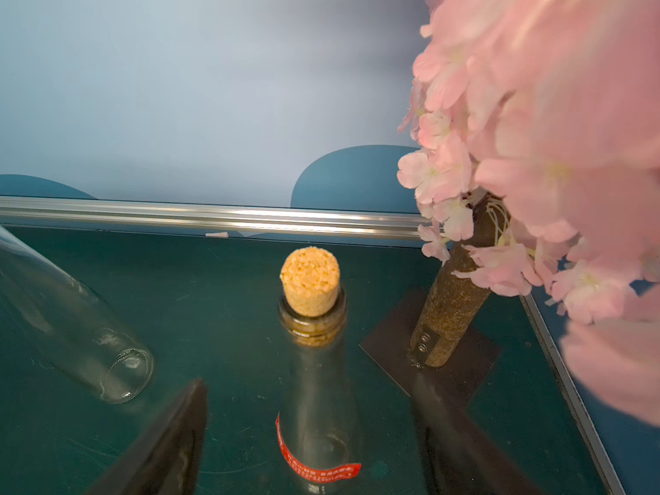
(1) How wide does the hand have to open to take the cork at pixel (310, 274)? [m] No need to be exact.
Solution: approximately 0.02 m
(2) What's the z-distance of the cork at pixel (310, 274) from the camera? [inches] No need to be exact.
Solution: approximately 4 in
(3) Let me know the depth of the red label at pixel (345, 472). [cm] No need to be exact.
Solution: approximately 20 cm
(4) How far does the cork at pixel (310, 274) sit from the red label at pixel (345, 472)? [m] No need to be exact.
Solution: approximately 0.18 m
